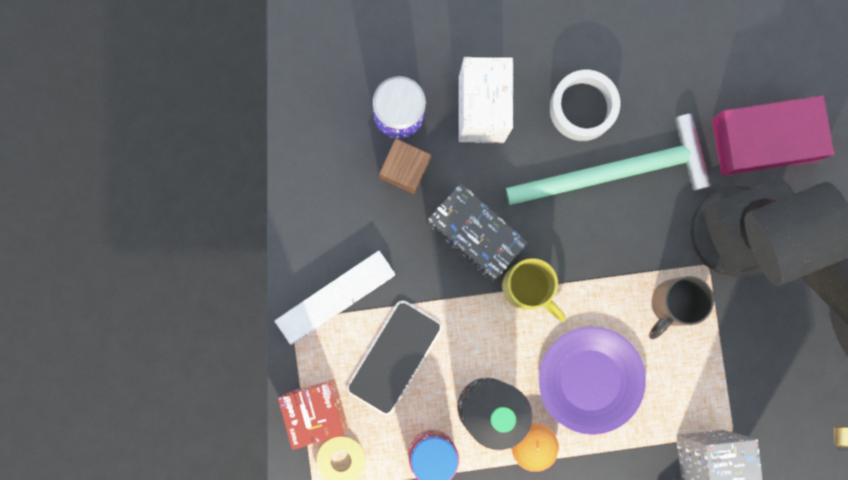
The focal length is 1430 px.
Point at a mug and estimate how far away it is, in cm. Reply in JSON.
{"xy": [680, 303], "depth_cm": 210.7}
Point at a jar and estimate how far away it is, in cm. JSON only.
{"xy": [433, 456], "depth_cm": 196.6}
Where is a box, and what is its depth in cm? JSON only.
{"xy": [485, 99], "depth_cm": 197.1}
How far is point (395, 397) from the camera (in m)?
2.084
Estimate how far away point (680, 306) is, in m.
2.107
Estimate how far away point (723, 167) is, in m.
2.108
